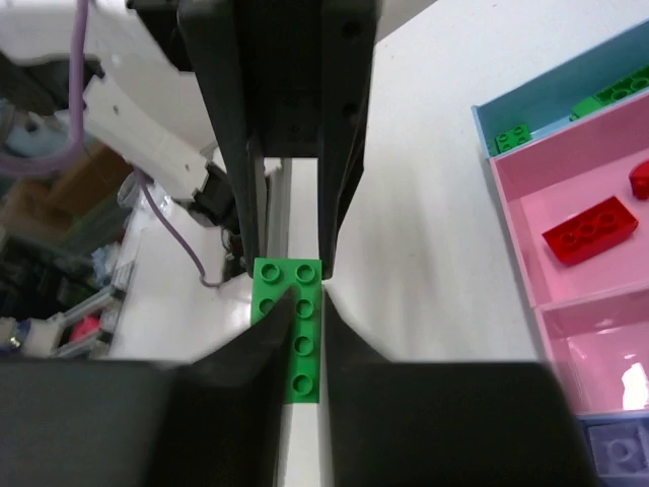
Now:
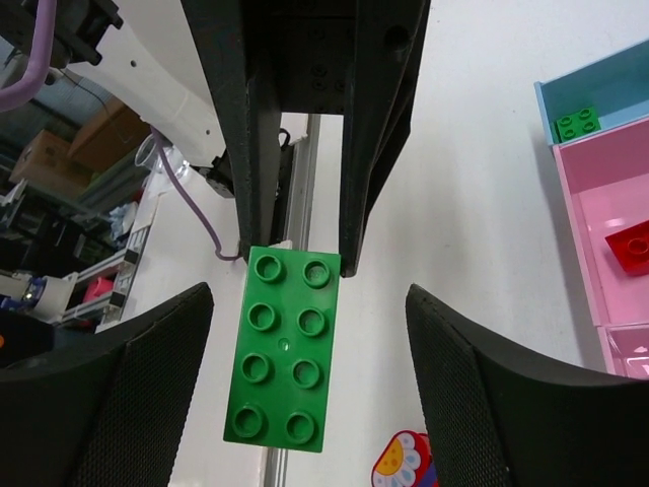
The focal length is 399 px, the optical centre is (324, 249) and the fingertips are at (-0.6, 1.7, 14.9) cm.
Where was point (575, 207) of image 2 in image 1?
[513, 210]
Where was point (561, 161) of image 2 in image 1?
[497, 172]
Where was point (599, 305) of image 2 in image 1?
[538, 292]
